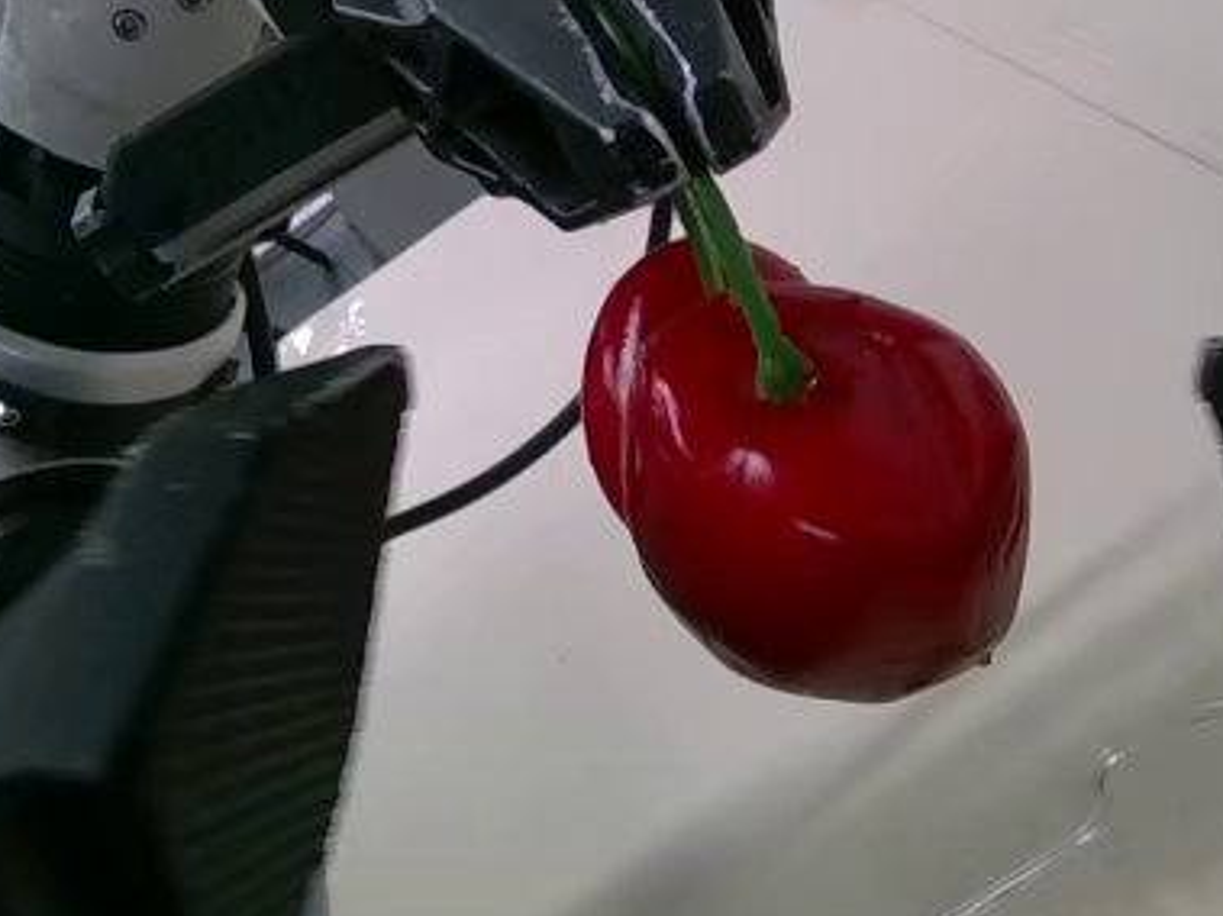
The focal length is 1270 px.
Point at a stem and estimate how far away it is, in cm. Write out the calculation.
Position in the image: (782, 369)
Edges: (703, 175), (792, 397)
Span in pixels = sqrt((792 - 703)^2 + (397 - 175)^2) = 239 px
True span ≈ 1.8 cm
Distance from the camera = focal length * true span / span in pixels = 1270 * 1.8 / 239 = 9.6 cm
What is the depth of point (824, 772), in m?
0.345
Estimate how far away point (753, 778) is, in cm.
35.6
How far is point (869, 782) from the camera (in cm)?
33.6
